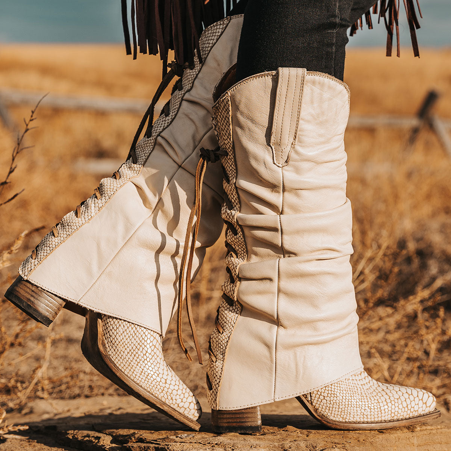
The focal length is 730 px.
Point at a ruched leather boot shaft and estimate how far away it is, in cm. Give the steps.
Location: (283, 241)
Edges: (277, 398), (288, 68)
Apparent size = √((288 - 277)² + (398 - 68)²) = 330 px
Actual size ≈ 38.9 cm
Distance = focal length × actual size / apparent size = 730 × 38.9 / 330 = 86.1 cm
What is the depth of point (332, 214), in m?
0.867
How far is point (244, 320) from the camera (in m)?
0.887
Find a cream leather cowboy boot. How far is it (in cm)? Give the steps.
Location: (138, 239)
Edges: (97, 366), (207, 28)
Apparent size = √((207 - 97)² + (366 - 28)²) = 355 px
Actual size ≈ 44.2 cm
Distance = focal length × actual size / apparent size = 730 × 44.2 / 355 = 90.9 cm
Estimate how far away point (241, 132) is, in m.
0.855
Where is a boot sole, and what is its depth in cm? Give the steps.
Location: (255, 421)
Edges: (211, 421), (437, 417)
Apparent size = √((437 - 211)² + (421 - 417)²) = 226 px
Actual size ≈ 27.6 cm
Distance = focal length × actual size / apparent size = 730 × 27.6 / 226 = 89.2 cm
